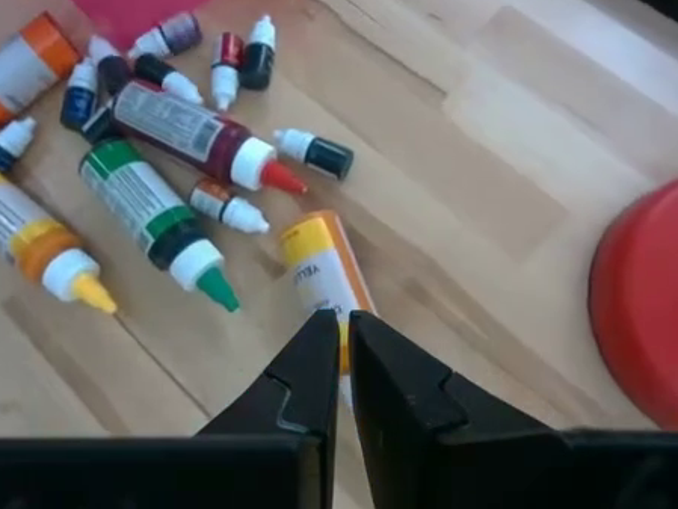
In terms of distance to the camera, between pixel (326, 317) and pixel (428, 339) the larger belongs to pixel (428, 339).
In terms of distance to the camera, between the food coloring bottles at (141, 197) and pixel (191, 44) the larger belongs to pixel (191, 44).
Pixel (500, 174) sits 29.3 cm from the camera.
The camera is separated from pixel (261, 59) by 29.8 cm.
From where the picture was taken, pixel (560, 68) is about 30.8 cm away.
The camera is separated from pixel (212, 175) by 27.2 cm.
